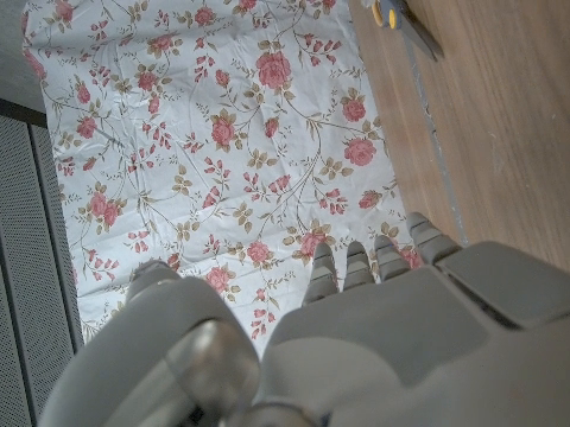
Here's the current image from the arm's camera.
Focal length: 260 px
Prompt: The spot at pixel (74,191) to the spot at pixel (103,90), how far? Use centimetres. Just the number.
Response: 26

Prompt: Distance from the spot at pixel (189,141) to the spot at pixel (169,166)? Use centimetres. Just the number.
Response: 8

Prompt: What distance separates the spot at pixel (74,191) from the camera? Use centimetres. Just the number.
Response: 78

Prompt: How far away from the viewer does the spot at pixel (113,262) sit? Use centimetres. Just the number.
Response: 73

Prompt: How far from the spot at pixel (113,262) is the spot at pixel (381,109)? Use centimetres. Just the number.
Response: 73

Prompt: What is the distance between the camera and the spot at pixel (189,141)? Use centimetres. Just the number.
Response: 69

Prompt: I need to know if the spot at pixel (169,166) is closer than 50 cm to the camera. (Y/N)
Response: N

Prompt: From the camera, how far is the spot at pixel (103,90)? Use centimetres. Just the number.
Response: 77

